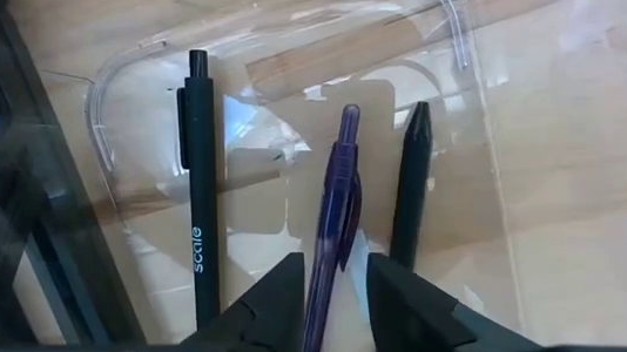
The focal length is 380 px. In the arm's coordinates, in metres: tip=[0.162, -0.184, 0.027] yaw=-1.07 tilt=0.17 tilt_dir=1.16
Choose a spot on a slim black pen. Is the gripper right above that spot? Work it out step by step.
Slim black pen: pixel (417, 139)
Spot straight below the gripper: (343, 239)
Offset right in the image: about 0.026 m
Offset up in the image: about 0.036 m
Image right, in the arm's axes = (cos(yaw), sin(yaw)) = (cos(-1.07), sin(-1.07)) = (0.480, -0.877)
Image up, in the arm's axes = (-sin(yaw), cos(yaw)) = (0.877, 0.480)
Move = offset right * image right + offset up * image up = 0.026 * (0.480, -0.877) + 0.036 * (0.877, 0.480) = (0.044, -0.006) m
Goal = tip + move = (0.162, -0.184) + (0.044, -0.006) = (0.206, -0.190) m
Distance to move = sqrt(0.044^2 + (-0.006)^2) = 0.044 m
Lined up (within 0.02 m)? 0.044 >= 0.02, so no
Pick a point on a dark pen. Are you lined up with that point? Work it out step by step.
Dark pen: pixel (339, 209)
Spot straight below the gripper: (343, 239)
Offset right in the image: about -0.002 m
Offset up in the image: about 0.011 m
Image right, in the arm's axes = (cos(yaw), sin(yaw)) = (cos(-1.07), sin(-1.07)) = (0.480, -0.877)
Image up, in the arm's axes = (-sin(yaw), cos(yaw)) = (0.877, 0.480)
Move = offset right * image right + offset up * image up = -0.002 * (0.480, -0.877) + 0.011 * (0.877, 0.480) = (0.009, 0.007) m
Goal = tip + move = (0.162, -0.184) + (0.009, 0.007) = (0.171, -0.177) m
Distance to move = sqrt(0.009^2 + 0.007^2) = 0.011 m
Lined up (within 0.02 m)? 0.011 < 0.02, so yes
